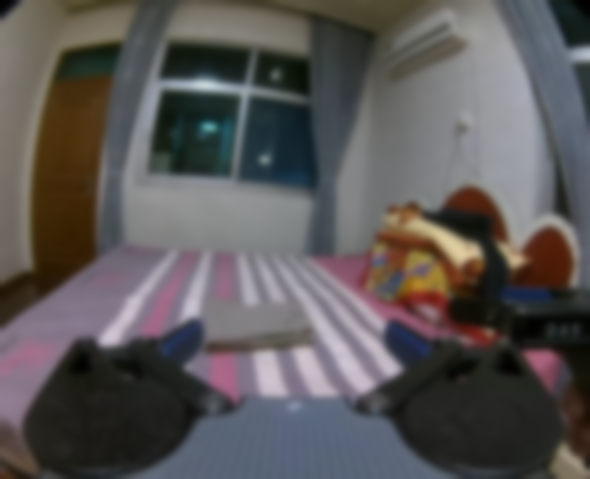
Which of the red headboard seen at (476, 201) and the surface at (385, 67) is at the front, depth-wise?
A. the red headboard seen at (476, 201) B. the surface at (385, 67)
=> A
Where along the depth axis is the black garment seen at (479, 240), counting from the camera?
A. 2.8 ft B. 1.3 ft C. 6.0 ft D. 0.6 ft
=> A
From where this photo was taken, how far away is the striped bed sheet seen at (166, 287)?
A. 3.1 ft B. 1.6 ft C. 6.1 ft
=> A
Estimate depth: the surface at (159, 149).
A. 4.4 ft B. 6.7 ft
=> B
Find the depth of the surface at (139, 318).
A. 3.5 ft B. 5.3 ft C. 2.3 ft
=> C
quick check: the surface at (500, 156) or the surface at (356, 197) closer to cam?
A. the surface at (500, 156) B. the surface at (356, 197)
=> A
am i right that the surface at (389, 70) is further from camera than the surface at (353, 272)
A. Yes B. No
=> A
